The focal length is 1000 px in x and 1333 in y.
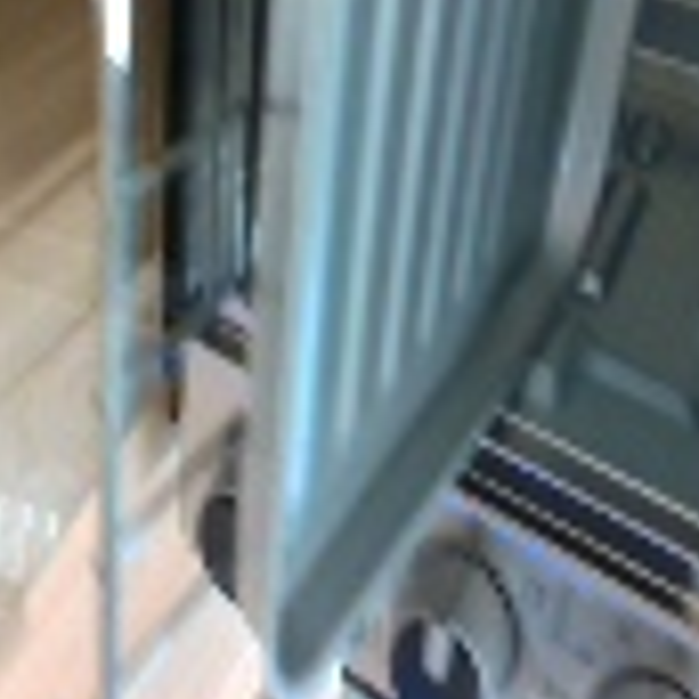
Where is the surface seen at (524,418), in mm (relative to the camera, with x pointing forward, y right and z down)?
(305, 52, 15)

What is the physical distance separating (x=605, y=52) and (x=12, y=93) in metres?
0.180

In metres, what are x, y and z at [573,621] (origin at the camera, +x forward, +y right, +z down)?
(0.295, 0.063, 0.058)

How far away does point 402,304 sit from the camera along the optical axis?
0.238 m

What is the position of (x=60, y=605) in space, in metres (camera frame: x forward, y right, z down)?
(0.326, -0.094, 0.062)

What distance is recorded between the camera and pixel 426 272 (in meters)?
0.249

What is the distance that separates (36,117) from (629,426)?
18.4 centimetres

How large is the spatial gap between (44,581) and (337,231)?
16.7cm

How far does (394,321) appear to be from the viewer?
0.236 metres

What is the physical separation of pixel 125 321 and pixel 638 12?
0.569 ft

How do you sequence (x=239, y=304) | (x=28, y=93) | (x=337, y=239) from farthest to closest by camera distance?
(x=239, y=304)
(x=28, y=93)
(x=337, y=239)

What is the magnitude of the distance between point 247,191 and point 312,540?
108mm

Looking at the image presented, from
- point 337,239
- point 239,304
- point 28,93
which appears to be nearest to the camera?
point 337,239

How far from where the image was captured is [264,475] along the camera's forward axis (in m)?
0.187

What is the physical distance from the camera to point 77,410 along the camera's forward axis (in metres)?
0.305

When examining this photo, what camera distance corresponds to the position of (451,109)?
235 mm

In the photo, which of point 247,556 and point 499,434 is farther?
point 499,434

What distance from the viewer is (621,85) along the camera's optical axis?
12.54 inches

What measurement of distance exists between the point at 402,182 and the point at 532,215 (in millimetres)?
114

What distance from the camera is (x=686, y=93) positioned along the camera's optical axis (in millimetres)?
460

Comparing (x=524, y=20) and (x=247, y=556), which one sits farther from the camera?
(x=524, y=20)

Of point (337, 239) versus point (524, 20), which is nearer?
point (337, 239)

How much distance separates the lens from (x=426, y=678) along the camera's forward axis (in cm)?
29.6
